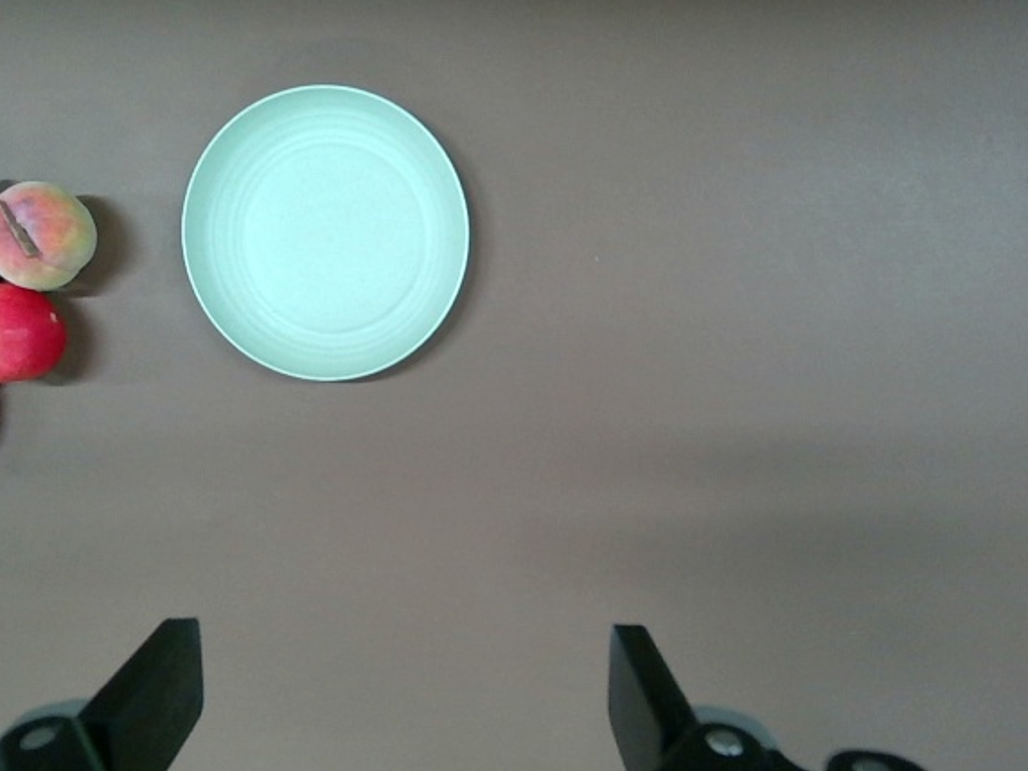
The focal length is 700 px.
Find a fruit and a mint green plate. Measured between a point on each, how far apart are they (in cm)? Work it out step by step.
Fruit: pixel (35, 229), depth ≈ 51.2 cm
Mint green plate: pixel (327, 214), depth ≈ 56.1 cm
Difference across the image ≈ 21.0 cm
Depth difference = 56.1 - 51.2 = 4.9 cm
Total distance = √(difference across the image² + depth difference²) = √(21.0² + 4.9²) = 21.6 cm
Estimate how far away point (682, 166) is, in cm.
54.2
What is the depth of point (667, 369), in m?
0.558
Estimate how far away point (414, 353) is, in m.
0.569
